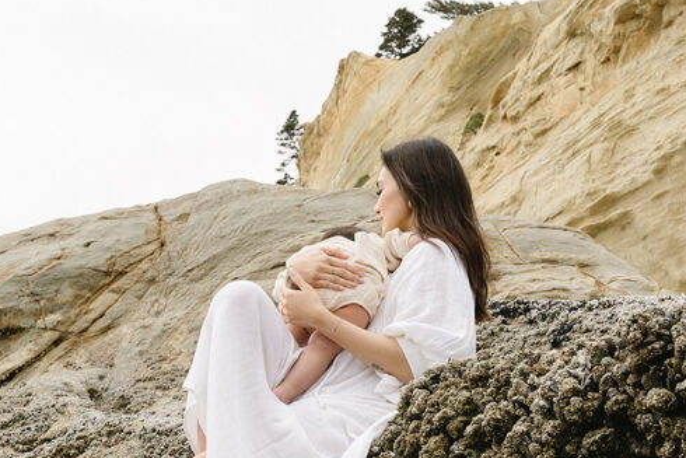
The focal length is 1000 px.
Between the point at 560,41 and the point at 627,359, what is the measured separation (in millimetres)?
14660

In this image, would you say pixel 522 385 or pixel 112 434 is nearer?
pixel 522 385

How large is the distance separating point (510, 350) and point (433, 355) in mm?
282

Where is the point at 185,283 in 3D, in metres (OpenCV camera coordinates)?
(-1.34, 0.47, 8.43)

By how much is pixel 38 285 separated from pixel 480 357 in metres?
6.31

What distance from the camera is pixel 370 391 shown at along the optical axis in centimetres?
365

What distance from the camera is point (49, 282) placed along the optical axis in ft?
28.9

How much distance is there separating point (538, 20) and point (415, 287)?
1883 centimetres

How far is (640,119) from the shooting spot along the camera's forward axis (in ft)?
43.8

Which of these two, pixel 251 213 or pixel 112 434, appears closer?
pixel 112 434

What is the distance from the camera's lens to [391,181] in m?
4.21

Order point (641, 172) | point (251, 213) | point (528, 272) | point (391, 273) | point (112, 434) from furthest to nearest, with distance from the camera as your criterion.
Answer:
point (641, 172) → point (251, 213) → point (528, 272) → point (112, 434) → point (391, 273)

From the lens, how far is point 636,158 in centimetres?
1283

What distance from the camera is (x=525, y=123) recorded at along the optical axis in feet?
53.3

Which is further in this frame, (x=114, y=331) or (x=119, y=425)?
(x=114, y=331)

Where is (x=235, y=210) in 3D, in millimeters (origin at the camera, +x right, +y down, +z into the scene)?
(-994, -163, 9235)

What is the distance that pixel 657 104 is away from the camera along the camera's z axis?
1329 cm

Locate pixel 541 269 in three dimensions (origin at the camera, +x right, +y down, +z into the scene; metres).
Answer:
(1.47, 0.31, 7.44)

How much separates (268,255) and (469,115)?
12941 millimetres

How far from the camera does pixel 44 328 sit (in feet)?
27.4

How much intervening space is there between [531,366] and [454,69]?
1867cm

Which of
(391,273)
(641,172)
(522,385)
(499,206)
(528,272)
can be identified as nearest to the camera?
(522,385)

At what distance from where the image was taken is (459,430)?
115 inches
